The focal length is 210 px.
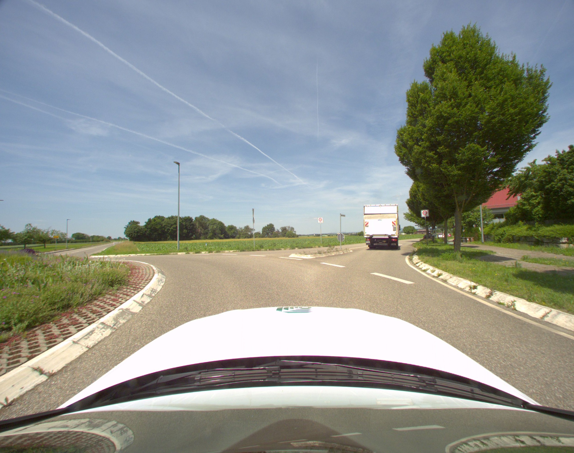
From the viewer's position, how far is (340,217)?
16585 millimetres

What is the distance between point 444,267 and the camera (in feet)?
23.3

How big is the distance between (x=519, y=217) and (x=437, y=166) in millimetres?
20349

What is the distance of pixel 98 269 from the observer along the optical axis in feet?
18.5

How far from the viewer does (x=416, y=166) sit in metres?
9.52

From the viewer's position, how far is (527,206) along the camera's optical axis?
59.6 feet

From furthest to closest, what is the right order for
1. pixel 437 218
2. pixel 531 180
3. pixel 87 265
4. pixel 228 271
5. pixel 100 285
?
pixel 437 218 > pixel 531 180 > pixel 228 271 > pixel 87 265 > pixel 100 285

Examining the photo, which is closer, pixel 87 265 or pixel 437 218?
pixel 87 265

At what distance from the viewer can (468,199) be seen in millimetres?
8628

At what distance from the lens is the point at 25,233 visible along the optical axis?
54.7 m

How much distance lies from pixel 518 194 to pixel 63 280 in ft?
108

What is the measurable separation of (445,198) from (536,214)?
1598 cm

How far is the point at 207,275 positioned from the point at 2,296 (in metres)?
4.32

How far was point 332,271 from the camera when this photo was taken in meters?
7.75

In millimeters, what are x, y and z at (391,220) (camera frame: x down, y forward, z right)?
(-327, 16325, 7661)

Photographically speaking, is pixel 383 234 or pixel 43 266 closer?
pixel 43 266

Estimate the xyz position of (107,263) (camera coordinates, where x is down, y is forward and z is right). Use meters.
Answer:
(1.16, 6.56, -5.60)

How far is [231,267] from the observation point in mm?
8893

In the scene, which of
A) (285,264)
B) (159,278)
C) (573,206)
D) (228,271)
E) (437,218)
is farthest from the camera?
(437,218)

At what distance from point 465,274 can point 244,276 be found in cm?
628

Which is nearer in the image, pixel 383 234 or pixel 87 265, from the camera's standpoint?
pixel 87 265

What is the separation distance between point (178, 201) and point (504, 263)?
21899 mm

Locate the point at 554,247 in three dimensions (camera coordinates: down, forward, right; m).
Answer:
(1.31, 12.86, 15.75)
